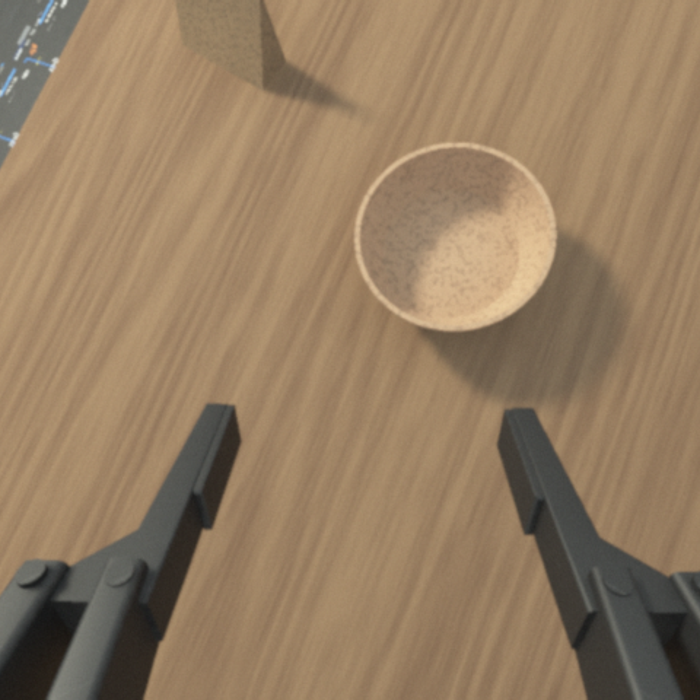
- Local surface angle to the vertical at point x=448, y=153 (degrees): 13
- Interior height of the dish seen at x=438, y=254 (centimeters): 2.3
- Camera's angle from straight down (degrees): 13
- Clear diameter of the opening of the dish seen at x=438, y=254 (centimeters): 8.6
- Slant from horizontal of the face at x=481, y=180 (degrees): 60
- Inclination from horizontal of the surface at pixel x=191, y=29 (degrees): 64
